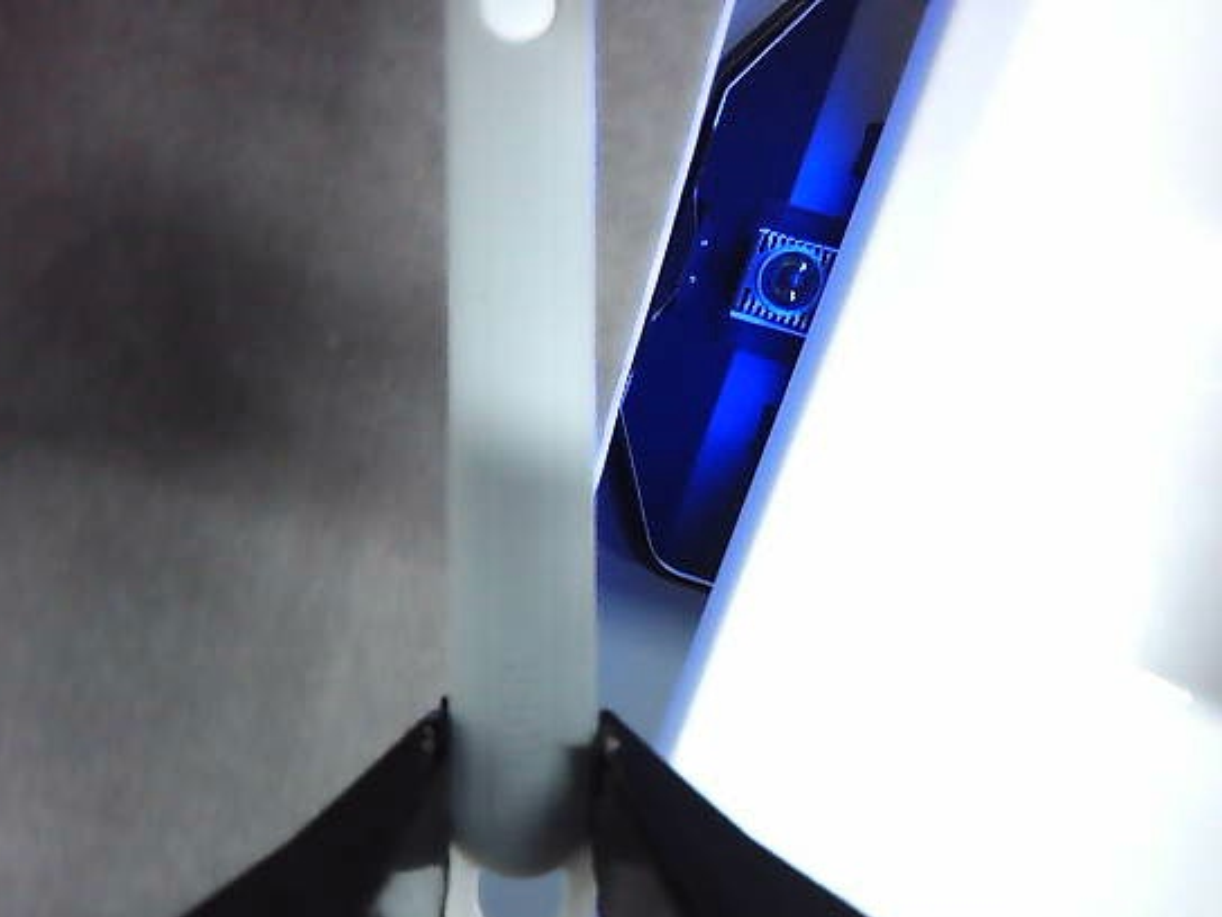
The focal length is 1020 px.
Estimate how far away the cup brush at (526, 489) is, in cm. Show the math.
Physical size: about 1.7 cm
Opposite edges: (448, 489), (591, 489)
Apparent size = 591 - 448 = 143 px
Distance from the camera = focal length * physical size / apparent size = 1020 * 1.7 / 143 = 12.1 cm
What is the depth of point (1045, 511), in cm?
24.0
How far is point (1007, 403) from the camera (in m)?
0.235
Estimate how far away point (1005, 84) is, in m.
0.219
